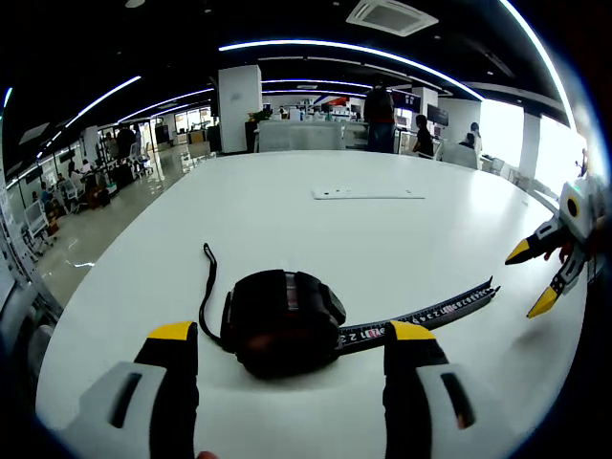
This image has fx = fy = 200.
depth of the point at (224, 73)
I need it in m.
Approx. 3.749 m.
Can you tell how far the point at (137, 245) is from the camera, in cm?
Approx. 29.1 cm.
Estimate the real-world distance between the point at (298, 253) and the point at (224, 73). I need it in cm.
Approx. 576.8 cm.
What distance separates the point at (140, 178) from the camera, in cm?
Approx. 364.9 cm.
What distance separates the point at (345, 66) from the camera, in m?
Approx. 4.073 m.
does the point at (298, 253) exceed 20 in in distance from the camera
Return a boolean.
False
